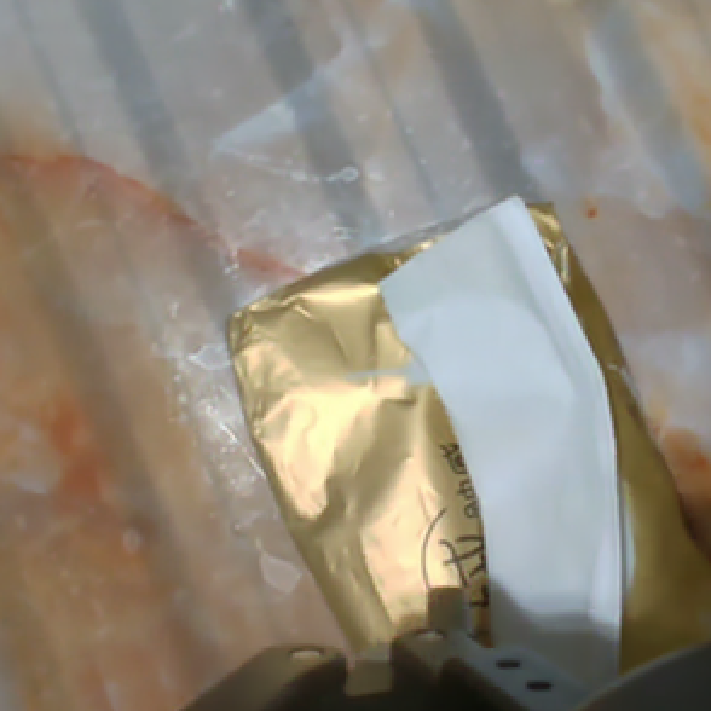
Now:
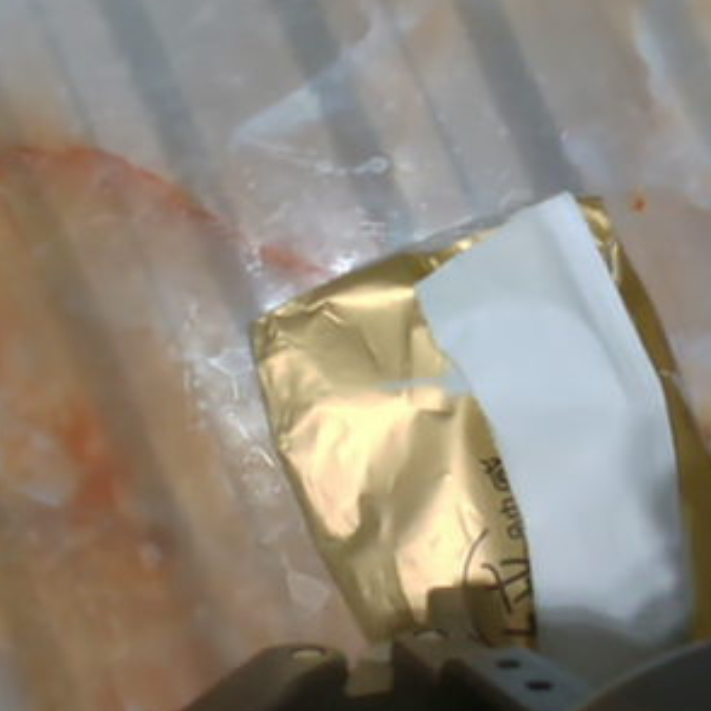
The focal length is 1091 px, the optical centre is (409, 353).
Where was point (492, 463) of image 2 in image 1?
[450, 448]
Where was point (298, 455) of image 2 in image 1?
[271, 441]
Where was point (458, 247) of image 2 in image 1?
[419, 248]
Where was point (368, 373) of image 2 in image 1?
[336, 364]
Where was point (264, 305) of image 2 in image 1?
[241, 303]
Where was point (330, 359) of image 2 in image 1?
[300, 350]
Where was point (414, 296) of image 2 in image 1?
[379, 292]
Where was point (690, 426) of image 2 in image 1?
[636, 417]
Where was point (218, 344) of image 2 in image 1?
[198, 342]
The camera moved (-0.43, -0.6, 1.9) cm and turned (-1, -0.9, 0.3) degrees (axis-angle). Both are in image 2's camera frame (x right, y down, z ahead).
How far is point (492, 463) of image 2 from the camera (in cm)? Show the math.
Same point in image 1: (450, 448)
Lens distortion: small
Without the rotation = (450, 448) rotated by (1, 0.9, -0.3) degrees = (468, 429)
Parallax in y = 429 - 463 = -34 px
Pixels from centre = 429 - 353 = 76 px
Depth = (focal length * move down - pixels from centre * move ahead) / parallax = (1091 * (-0.6) - 76 * 1.9) / (-34) = (-654.6 - 144.4) / (-34) = -799 / (-34) = 23.5 cm
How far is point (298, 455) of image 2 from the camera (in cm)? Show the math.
Same point in image 1: (271, 441)
Lens distortion: small
Without the rotation = (271, 441) rotated by (1, 0.9, -0.3) degrees = (289, 422)
Parallax in y = 422 - 455 = -33 px
Pixels from centre = 422 - 353 = 69 px
Depth = (focal length * move down - pixels from centre * move ahead) / parallax = (1091 * (-0.6) - 69 * 1.9) / (-33) = (-654.6 - 131.1) / (-33) = -785.7 / (-33) = 23.8 cm
